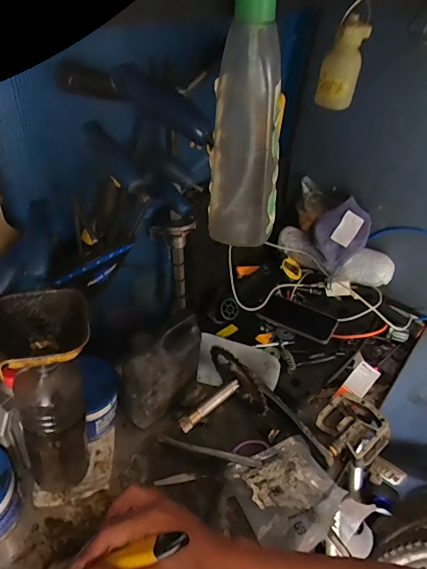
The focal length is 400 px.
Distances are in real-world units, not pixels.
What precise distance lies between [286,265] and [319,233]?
0.352 ft

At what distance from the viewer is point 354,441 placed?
0.645 meters

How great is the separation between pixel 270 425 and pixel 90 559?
0.366m

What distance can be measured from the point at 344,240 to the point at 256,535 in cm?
57.4

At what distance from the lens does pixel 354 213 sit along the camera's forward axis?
0.841 metres

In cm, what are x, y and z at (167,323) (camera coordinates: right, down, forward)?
(-9.2, 8.0, 81.7)

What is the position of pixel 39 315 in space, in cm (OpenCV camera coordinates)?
(-19.0, 3.4, 44.1)

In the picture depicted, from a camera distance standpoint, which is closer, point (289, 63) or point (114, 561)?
point (114, 561)

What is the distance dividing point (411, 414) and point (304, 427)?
0.565 m

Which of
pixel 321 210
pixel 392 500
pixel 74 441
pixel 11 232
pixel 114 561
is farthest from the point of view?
pixel 392 500

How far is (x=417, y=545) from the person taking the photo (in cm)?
90.0

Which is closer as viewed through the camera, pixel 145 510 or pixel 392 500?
pixel 145 510

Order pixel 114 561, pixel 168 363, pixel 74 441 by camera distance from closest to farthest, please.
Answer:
pixel 114 561, pixel 74 441, pixel 168 363

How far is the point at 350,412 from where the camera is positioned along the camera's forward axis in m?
0.688

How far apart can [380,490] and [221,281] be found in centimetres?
88.6

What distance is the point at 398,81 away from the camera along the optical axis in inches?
30.57

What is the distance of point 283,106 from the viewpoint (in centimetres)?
78.6

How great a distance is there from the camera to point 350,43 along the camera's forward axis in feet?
1.373

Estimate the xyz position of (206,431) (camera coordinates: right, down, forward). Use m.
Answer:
(-0.012, 0.244, 0.672)

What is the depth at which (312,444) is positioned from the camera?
0.631 metres

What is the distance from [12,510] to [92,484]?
0.106 meters

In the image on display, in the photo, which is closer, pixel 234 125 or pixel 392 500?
pixel 234 125

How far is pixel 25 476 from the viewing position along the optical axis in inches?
22.78
